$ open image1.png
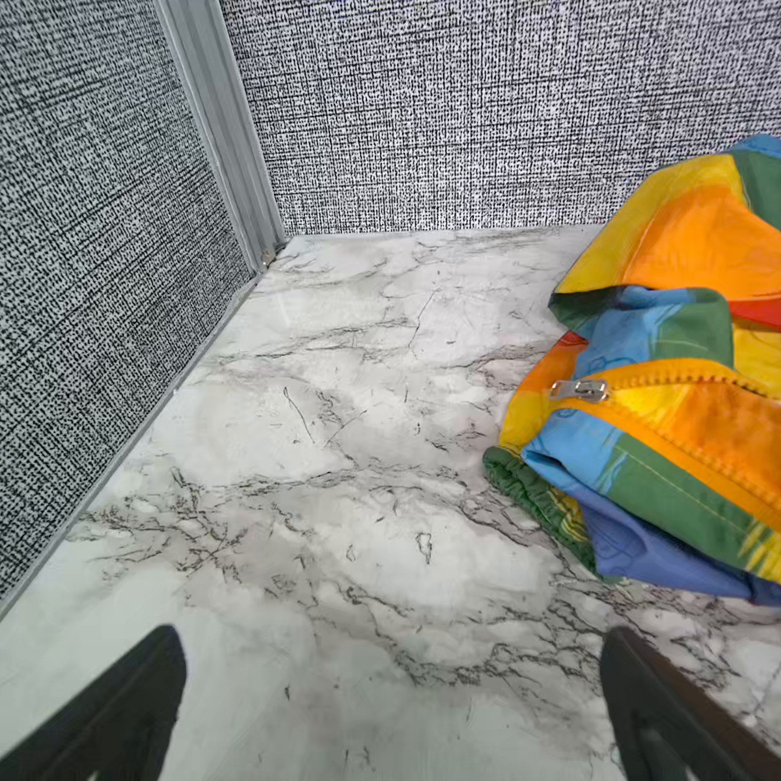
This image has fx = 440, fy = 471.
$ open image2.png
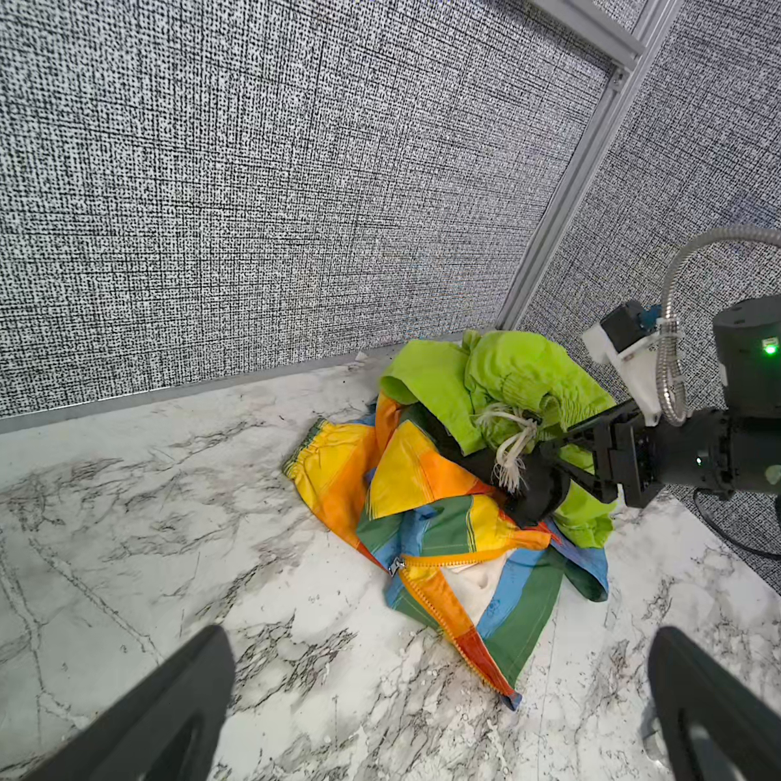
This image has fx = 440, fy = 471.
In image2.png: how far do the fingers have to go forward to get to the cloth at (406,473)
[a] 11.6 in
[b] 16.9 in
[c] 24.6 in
a
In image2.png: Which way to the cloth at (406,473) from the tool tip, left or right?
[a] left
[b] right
a
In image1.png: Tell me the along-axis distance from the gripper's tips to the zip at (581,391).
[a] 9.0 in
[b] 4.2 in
b
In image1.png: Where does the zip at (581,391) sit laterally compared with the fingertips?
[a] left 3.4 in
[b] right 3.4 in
b
